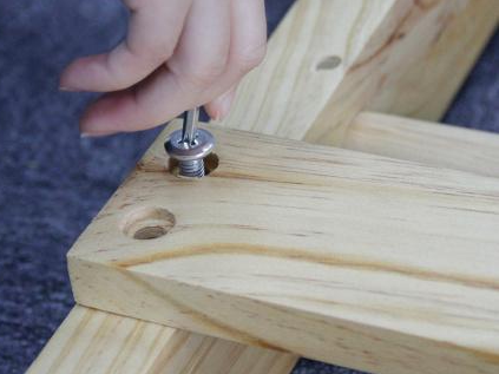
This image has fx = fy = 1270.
**Question:** Check the length of the screw head at (191, 148).
**Answer:** 14 mm.

**Question:** Find the depth of the screw head at (191, 148).
(A) 377 mm
(B) 629 mm
**Answer:** (A)

**Question:** What depth would a depth sensor at the camera report for the countersunk hole at (149, 223)?
(A) 373 mm
(B) 235 mm
(C) 148 mm
**Answer:** (A)

